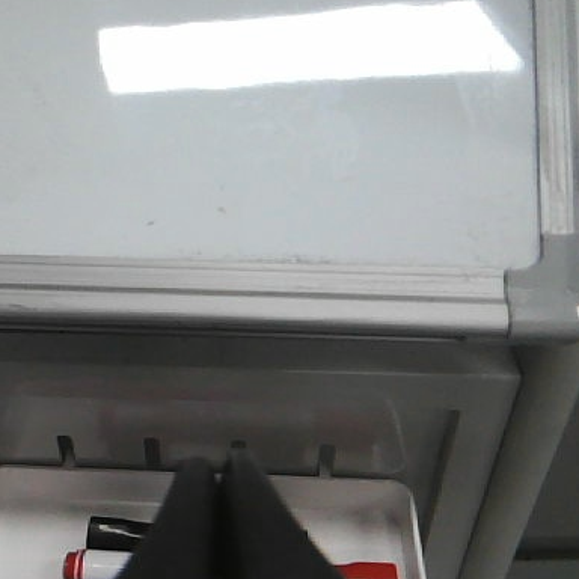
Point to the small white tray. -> (183, 508)
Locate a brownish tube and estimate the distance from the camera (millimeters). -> I can't spot any brownish tube.
